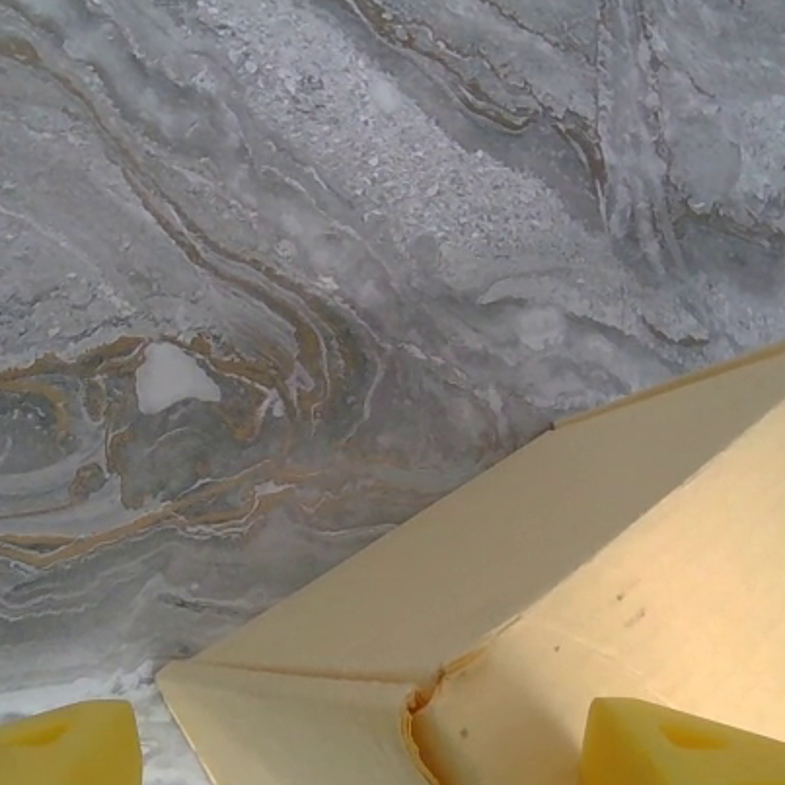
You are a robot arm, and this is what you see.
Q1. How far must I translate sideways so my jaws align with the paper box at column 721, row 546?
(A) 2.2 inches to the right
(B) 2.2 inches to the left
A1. A

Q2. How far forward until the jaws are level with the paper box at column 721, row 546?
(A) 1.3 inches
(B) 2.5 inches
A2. A

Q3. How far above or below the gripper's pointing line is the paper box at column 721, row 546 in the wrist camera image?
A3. 0.3 inches up

